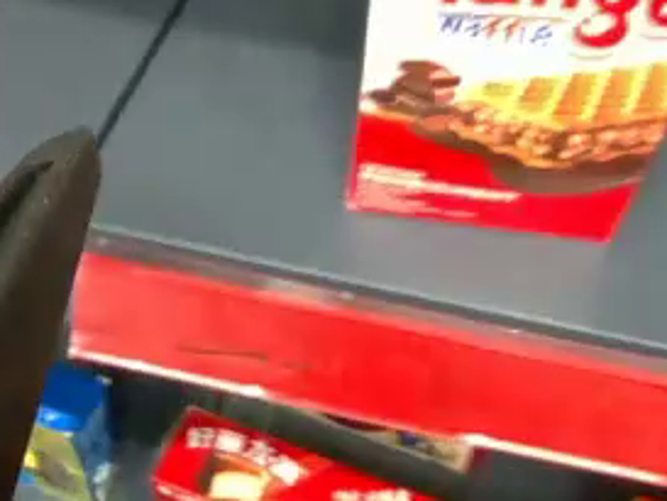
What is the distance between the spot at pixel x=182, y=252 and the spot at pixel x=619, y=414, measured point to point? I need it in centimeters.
~16.5 centimeters
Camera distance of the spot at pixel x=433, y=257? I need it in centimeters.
~29.9 centimeters
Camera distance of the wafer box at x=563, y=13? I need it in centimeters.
~22.7 centimeters
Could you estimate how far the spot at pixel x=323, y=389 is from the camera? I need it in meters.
~0.298 meters
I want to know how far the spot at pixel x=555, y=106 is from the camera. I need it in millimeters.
~255 millimeters
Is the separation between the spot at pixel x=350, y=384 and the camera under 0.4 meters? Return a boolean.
true
